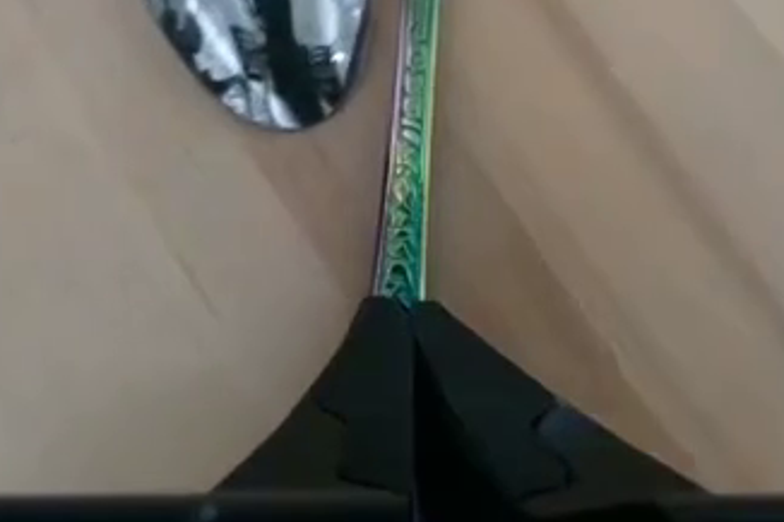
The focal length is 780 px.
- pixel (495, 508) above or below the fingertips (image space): Below.
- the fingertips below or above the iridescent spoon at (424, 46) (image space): Below.
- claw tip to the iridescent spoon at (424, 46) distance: 3.9 cm.
